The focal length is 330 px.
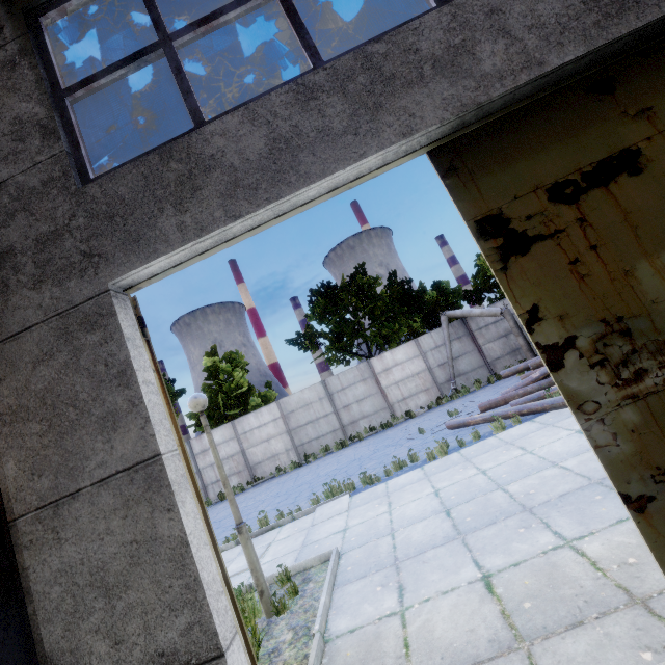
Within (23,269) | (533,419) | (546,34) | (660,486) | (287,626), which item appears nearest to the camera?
(660,486)

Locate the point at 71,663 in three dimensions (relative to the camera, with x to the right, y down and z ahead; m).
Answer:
(-1.75, 2.21, 2.22)

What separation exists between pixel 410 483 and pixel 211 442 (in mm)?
4817

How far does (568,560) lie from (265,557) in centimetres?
596

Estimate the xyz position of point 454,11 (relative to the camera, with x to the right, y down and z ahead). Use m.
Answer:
(0.95, -2.50, 2.59)

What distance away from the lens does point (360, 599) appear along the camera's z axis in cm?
434

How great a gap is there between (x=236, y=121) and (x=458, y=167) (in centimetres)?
182

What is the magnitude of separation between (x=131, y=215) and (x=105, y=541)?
2426 mm

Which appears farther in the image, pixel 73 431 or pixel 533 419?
pixel 533 419

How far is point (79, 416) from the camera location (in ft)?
8.13

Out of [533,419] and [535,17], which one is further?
[533,419]

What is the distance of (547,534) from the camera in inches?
157

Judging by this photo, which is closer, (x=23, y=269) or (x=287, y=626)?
(x=23, y=269)

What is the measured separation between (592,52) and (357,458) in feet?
42.2

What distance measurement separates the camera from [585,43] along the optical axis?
7.95ft

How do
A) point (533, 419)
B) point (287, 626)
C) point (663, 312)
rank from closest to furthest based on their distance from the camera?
point (663, 312) < point (287, 626) < point (533, 419)

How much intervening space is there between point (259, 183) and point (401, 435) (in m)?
13.0

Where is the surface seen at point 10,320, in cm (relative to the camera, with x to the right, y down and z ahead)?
(-258, -10, 267)

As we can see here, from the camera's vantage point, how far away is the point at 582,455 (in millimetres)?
5504

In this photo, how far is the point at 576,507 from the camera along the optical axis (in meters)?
4.25

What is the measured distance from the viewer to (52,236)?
274 centimetres

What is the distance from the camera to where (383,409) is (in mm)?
18547

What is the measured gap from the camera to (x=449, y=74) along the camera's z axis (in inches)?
99.2
